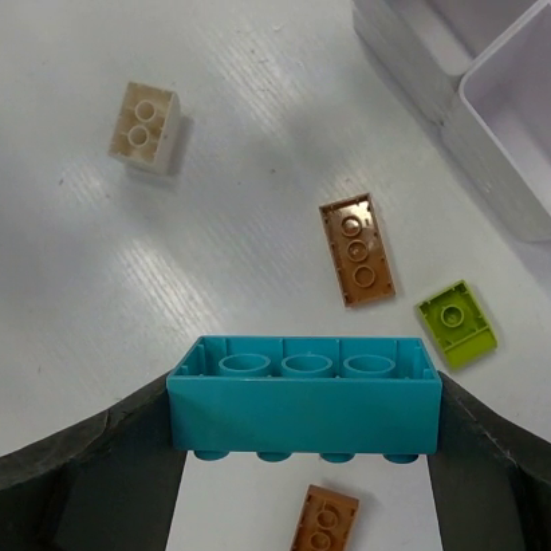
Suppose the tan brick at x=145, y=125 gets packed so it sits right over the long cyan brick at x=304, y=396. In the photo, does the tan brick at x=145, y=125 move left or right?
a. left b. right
b

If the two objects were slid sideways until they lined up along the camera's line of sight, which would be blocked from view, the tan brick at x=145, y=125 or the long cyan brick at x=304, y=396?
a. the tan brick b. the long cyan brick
a

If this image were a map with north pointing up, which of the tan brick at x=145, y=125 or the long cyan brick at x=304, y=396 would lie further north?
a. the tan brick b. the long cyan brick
a

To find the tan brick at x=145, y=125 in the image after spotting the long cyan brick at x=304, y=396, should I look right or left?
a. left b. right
a

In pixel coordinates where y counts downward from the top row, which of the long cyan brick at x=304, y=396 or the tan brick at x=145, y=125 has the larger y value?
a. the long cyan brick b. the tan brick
a

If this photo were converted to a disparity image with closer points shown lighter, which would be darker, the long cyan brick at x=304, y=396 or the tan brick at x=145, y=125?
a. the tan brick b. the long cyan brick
a

